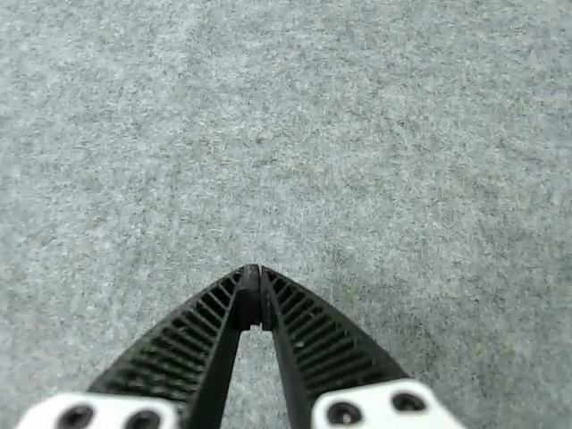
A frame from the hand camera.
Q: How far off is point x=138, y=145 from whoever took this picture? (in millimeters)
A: About 214 millimeters.
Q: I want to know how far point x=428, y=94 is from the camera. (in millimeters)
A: About 212 millimeters.
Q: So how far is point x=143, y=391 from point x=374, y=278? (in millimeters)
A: About 115 millimeters.
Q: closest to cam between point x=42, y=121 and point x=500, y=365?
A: Point x=500, y=365.
